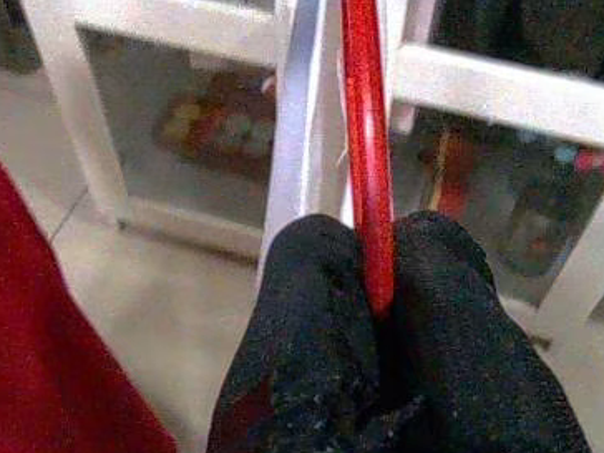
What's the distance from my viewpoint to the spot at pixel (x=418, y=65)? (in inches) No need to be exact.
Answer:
about 26 in
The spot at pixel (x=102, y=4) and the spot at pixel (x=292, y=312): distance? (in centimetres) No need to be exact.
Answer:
about 73 cm
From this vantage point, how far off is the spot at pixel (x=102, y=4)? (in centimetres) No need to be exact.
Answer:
about 72 cm
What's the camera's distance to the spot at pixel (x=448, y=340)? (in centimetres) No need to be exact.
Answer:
about 7 cm
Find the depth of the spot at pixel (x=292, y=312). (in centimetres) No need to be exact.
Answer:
about 7 cm
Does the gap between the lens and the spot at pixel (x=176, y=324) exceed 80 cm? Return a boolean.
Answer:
true
